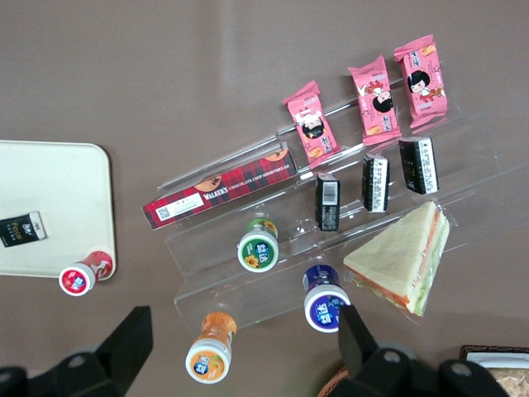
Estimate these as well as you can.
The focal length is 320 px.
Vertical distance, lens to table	57.0 centimetres.
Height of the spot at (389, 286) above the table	24.1 centimetres.
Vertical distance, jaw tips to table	43.0 centimetres.
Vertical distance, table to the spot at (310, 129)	6.7 centimetres.
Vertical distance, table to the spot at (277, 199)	2.1 centimetres.
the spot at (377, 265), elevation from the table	20.5 centimetres.
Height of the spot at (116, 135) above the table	0.0 centimetres.
